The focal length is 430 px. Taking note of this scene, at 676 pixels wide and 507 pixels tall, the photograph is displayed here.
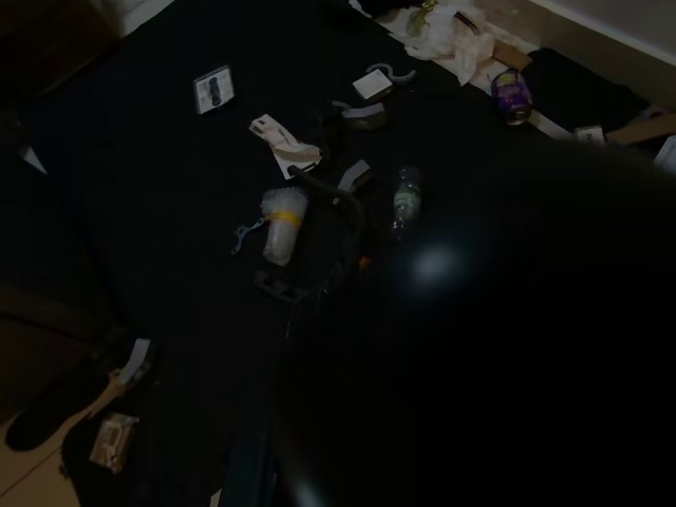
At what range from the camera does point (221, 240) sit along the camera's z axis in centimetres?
89.3

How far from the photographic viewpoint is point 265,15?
1.166 meters

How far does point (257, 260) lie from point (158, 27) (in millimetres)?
881

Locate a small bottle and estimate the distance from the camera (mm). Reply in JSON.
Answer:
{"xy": [407, 194], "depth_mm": 772}

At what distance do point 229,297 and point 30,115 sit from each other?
0.927 metres

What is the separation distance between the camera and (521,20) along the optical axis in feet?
2.945

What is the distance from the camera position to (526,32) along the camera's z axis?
90.5 cm

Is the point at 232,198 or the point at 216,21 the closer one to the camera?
the point at 232,198

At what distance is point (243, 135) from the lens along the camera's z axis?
998 millimetres

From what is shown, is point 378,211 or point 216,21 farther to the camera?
point 216,21

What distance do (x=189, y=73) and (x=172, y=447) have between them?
91.8 centimetres

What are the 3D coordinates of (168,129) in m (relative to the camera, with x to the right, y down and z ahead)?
(-0.429, -0.311, 1.072)

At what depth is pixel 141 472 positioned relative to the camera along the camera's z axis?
74.4 centimetres

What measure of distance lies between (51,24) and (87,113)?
25.9 cm

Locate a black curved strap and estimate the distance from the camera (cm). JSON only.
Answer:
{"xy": [359, 220], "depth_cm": 76.9}

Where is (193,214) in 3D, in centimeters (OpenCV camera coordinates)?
(-31.9, -8.4, 94.0)

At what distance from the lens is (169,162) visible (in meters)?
1.024

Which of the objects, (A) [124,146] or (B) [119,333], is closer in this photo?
(B) [119,333]

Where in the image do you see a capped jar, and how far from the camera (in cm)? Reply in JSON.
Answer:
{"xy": [281, 225], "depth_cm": 81.7}

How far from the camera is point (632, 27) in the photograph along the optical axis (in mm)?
732
